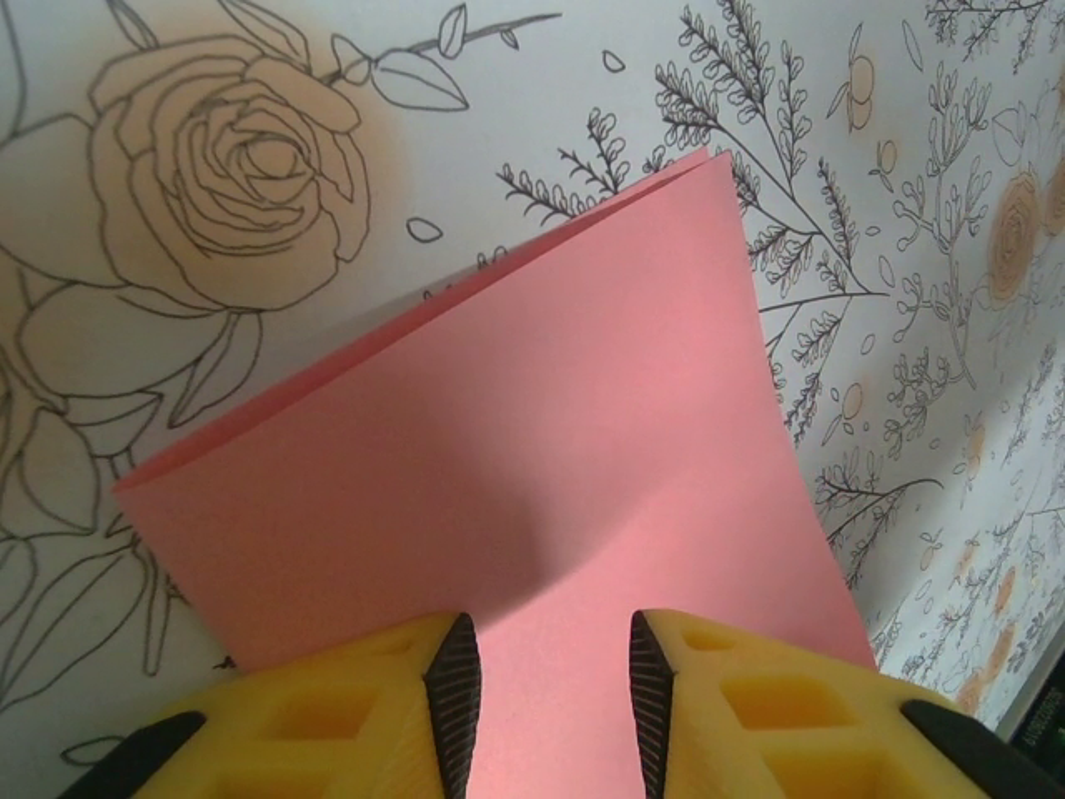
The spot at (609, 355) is 0.0 inches above the work surface.
